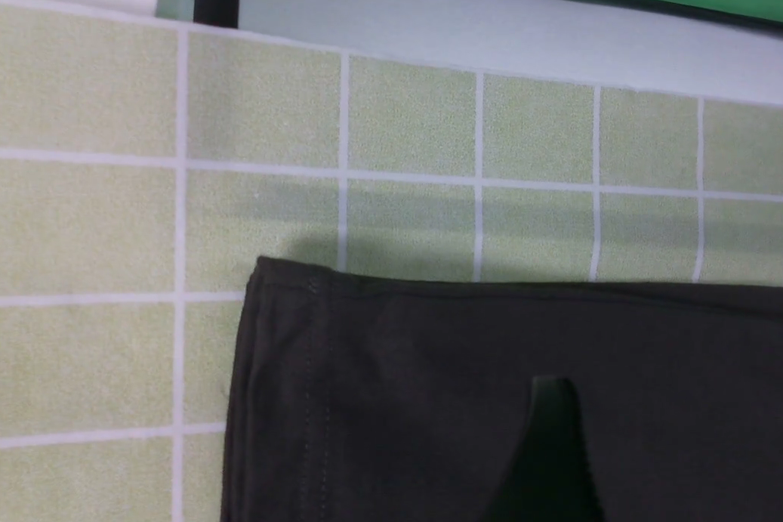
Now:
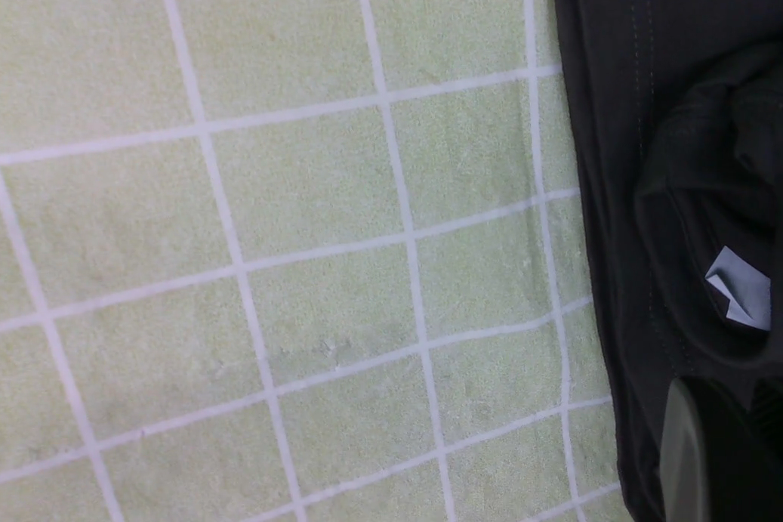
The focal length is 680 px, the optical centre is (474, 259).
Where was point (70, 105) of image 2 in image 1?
out of view
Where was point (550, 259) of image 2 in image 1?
out of view
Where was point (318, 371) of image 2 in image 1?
out of view
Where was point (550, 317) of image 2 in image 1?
out of view
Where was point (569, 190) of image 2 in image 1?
out of view
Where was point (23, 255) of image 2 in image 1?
out of view
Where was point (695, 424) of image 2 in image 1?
on the gripper
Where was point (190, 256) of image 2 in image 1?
out of view
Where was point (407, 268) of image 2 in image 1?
out of view
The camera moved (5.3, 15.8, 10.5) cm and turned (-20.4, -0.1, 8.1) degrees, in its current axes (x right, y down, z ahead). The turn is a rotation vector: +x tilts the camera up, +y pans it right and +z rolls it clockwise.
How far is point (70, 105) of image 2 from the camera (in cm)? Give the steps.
In image 1: out of view, so can't triangulate
Depth ≈ 16.0 cm
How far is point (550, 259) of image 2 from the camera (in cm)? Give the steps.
In image 1: out of view, so can't triangulate
Depth ≈ 22.6 cm
